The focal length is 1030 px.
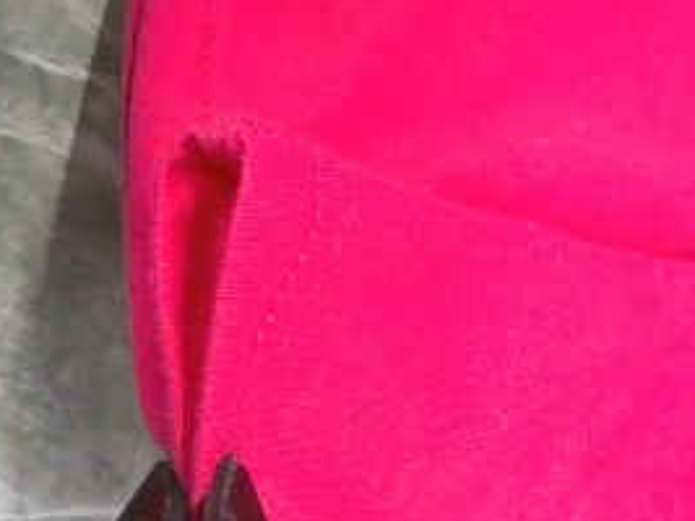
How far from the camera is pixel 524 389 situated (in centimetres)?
19.7

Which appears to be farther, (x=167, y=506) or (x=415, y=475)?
(x=415, y=475)

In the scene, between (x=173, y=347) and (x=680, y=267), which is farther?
(x=680, y=267)

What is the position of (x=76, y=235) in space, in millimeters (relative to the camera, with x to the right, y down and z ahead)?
(-51, -5, 189)

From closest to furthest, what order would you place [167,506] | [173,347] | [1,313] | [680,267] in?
[167,506] → [173,347] → [1,313] → [680,267]

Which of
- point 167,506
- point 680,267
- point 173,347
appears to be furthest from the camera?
point 680,267

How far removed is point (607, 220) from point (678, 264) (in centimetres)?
1.7

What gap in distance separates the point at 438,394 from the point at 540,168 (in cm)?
4.6

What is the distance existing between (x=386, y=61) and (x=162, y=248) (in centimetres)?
5.4

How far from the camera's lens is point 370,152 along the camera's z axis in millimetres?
191

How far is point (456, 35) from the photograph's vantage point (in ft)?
0.643

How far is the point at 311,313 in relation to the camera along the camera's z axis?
18.6cm

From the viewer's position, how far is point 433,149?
0.194 m

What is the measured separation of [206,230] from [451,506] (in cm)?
7.1

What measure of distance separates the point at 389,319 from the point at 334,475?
3.1 cm

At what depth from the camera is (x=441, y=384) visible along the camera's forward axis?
0.632 ft

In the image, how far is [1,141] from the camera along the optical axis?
18.4cm

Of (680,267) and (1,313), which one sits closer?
(1,313)

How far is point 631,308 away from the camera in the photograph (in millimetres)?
203

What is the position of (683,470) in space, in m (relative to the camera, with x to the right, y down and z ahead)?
(0.067, 0.042, 0.209)

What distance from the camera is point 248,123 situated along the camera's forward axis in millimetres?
182

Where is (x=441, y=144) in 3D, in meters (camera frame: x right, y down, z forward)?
(0.017, -0.021, 0.194)
